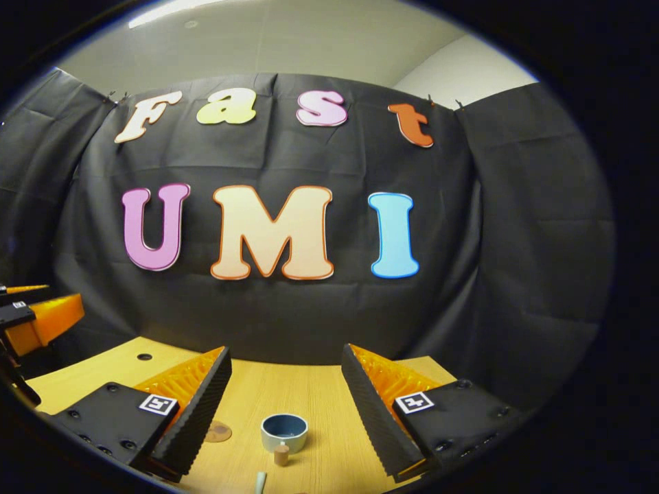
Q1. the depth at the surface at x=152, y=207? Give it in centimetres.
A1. 53

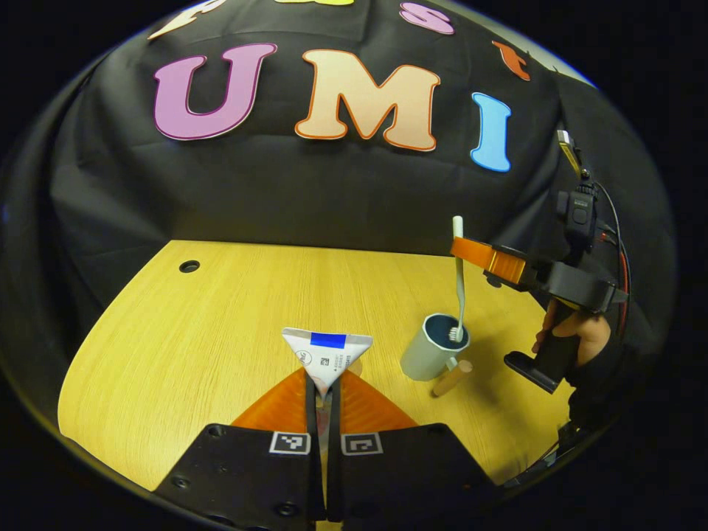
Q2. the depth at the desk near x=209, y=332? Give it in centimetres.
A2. 36

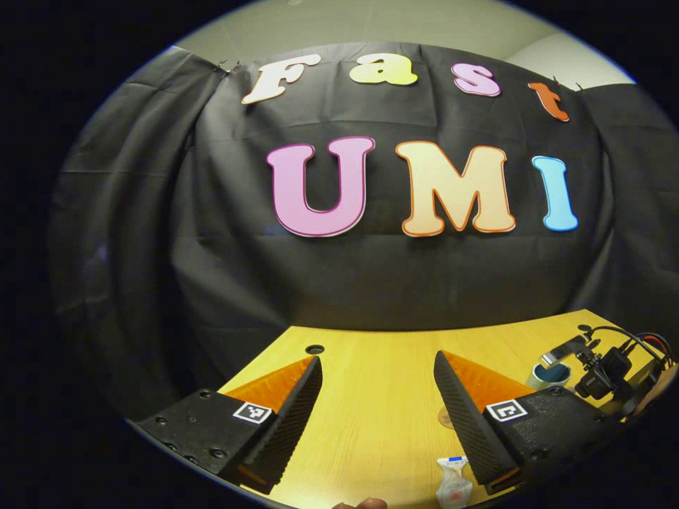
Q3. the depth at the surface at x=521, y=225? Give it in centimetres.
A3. 50

